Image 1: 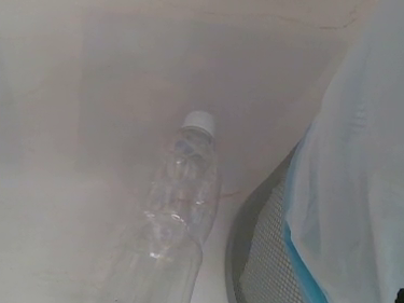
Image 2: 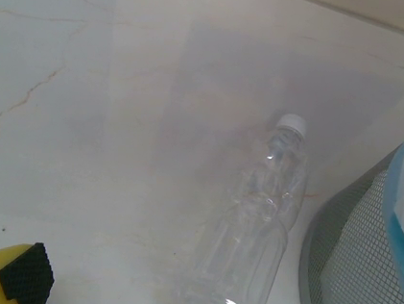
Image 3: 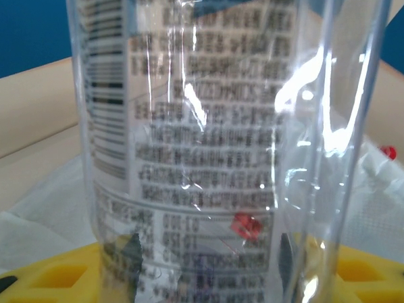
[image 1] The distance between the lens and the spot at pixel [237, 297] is 0.32 m.
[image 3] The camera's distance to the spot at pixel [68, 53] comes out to 0.38 m.
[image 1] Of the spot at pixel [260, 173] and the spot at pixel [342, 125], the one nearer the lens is the spot at pixel [342, 125].
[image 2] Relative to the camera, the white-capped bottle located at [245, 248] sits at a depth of 0.32 m.
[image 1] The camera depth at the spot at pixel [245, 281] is 0.30 m.
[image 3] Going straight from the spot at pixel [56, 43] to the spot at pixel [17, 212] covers 0.32 m.
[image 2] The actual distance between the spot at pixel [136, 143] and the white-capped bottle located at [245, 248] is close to 0.13 m.
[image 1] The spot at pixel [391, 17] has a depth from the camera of 0.14 m.
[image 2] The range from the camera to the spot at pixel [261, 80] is 0.40 m.
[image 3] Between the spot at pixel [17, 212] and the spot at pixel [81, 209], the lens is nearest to the spot at pixel [17, 212].
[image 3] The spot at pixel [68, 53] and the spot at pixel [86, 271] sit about 0.39 m from each other.
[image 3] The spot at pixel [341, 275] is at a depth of 0.07 m.
